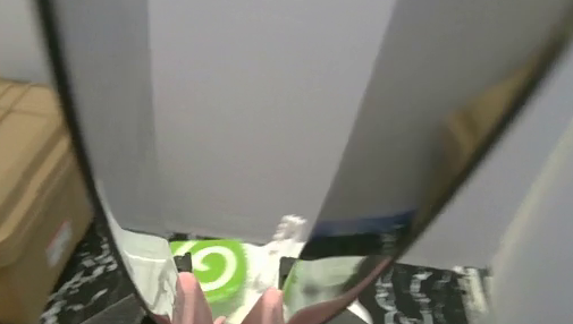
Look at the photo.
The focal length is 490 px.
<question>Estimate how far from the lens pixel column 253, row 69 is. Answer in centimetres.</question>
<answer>Around 57cm</answer>
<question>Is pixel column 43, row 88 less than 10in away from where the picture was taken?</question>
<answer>No</answer>
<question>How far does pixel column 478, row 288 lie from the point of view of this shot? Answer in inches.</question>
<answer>Around 28in</answer>
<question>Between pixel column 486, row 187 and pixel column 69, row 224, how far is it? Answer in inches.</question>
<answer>Around 21in</answer>
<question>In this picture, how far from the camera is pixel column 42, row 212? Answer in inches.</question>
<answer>Around 19in</answer>
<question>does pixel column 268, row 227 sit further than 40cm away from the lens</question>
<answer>Yes</answer>
